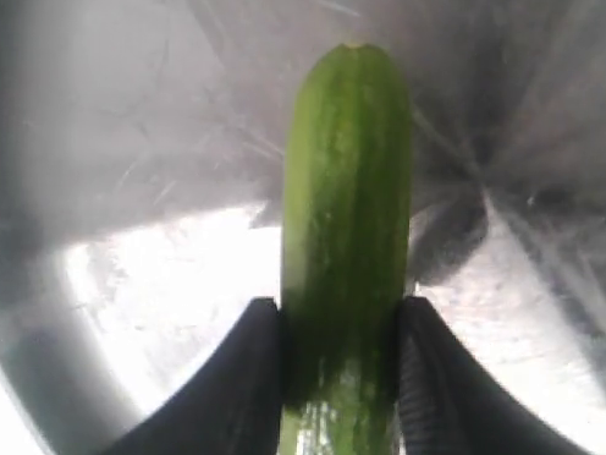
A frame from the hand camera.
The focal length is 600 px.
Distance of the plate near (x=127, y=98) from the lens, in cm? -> 14.7 cm
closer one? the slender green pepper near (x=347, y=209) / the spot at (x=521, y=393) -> the slender green pepper near (x=347, y=209)
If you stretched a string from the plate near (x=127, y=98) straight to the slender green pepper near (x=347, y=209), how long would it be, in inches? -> 2.9 in
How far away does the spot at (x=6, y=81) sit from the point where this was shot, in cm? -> 14.7 cm
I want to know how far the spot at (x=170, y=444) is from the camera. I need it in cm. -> 7.2 cm
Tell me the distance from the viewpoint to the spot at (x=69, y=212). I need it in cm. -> 15.8 cm
